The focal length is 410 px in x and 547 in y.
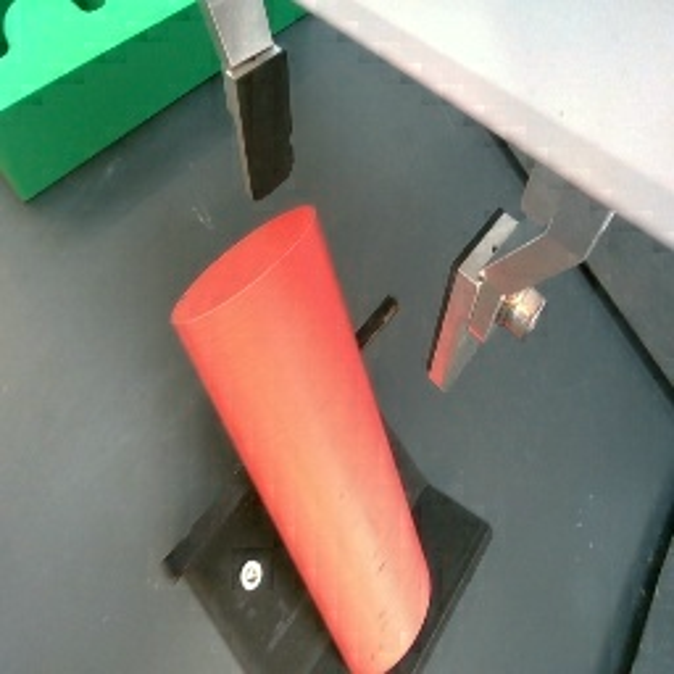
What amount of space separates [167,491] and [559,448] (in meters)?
0.254

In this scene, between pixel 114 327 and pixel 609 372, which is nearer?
pixel 114 327

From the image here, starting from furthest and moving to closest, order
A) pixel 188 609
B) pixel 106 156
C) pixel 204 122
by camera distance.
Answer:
pixel 204 122 → pixel 106 156 → pixel 188 609

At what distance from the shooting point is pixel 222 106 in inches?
10.57

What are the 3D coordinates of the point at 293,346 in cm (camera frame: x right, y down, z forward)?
(-1.1, 0.2, 12.3)

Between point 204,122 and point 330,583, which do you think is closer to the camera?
point 330,583

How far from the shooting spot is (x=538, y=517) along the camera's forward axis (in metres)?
0.266

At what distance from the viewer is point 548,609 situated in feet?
0.825

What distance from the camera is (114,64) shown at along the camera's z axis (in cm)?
20.6

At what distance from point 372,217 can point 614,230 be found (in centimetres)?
19.6

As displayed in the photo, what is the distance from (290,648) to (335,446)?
0.104 meters

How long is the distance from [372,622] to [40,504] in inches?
6.08

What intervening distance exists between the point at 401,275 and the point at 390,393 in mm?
64

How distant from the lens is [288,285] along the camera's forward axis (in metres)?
0.119

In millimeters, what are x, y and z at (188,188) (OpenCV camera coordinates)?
(-85, -67, 247)

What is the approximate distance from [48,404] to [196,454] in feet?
0.236

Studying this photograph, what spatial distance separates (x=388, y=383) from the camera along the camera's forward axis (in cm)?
25.6

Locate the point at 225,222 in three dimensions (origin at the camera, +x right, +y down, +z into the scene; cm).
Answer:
(-6.3, -5.2, 24.9)

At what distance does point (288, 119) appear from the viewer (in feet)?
0.514

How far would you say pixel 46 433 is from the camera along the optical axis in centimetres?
19.4

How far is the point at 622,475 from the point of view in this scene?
0.972ft

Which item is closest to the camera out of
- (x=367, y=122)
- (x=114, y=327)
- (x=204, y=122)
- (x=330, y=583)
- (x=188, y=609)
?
(x=330, y=583)

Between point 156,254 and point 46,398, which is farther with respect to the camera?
point 156,254
